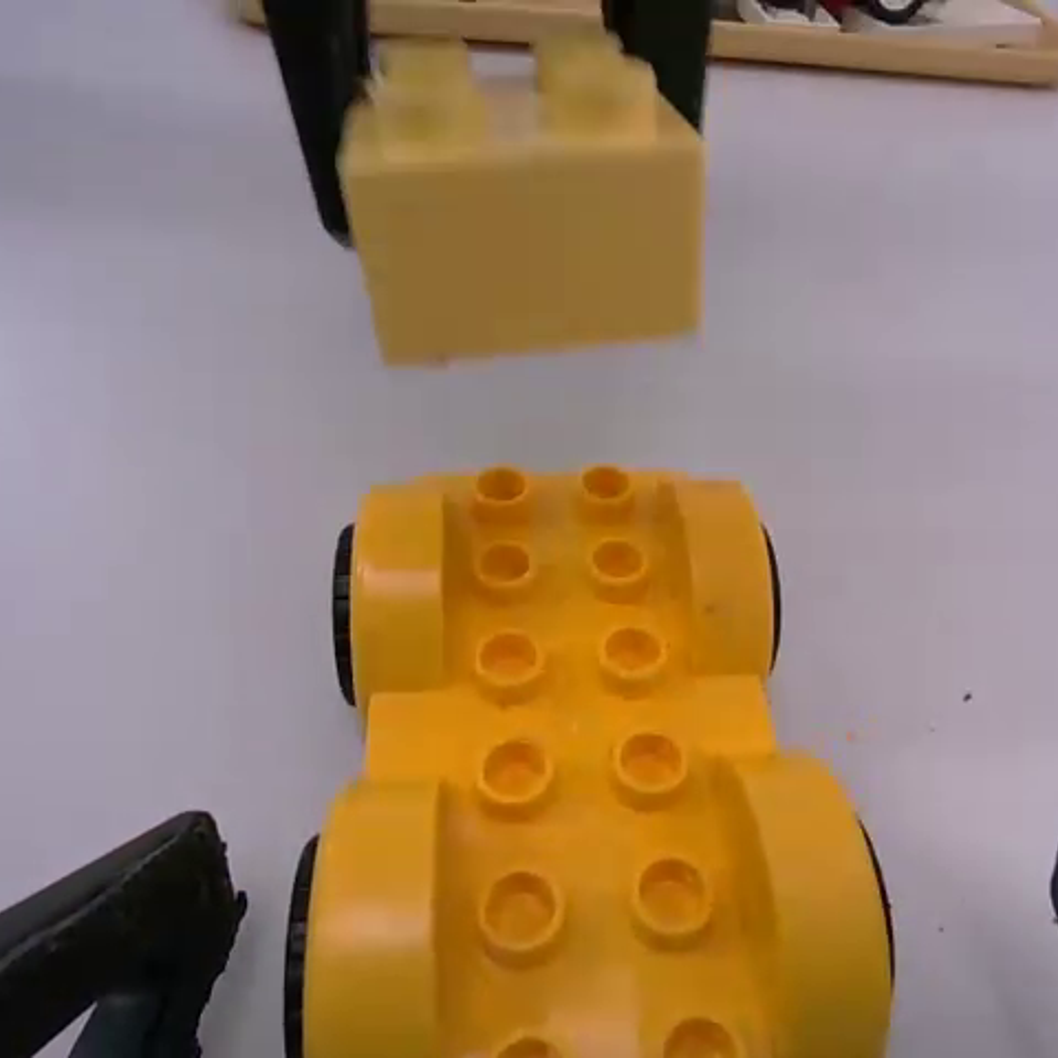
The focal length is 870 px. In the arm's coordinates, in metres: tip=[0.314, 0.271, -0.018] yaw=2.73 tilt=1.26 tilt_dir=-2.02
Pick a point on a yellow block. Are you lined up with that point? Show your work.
Yellow block: pixel (525, 210)
Where the gripper would land if it went straight down: (643, 857)
Offset right in the picture ≈ -0.017 m
Offset up in the picture ≈ 0.030 m
Picture right, in the arm's axes = (cos(yaw), sin(yaw)) = (cos(2.73), sin(2.73)) = (-0.916, 0.400)
Picture up, in the arm's axes = (-sin(yaw), cos(yaw)) = (-0.400, -0.916)
Move = offset right × picture right + offset up × picture up = -0.017 × (-0.916, 0.400) + 0.030 × (-0.400, -0.916) = (0.004, -0.034) m
Target = tip + move = (0.314, 0.271) + (0.004, -0.034) = (0.318, 0.237) m
Length of the move = √(0.004² + (-0.034)²) = 0.034 m
Lined up (within 0.02 m)? 0.034 ≥ 0.02, so no
